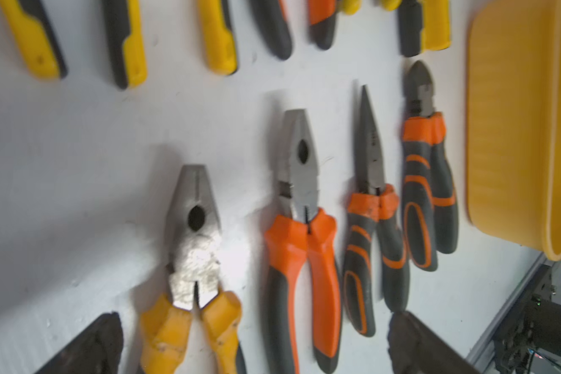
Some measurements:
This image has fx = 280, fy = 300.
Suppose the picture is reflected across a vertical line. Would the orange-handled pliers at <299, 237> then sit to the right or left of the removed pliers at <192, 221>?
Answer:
left
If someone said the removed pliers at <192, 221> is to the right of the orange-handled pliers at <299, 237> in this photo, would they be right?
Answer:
no
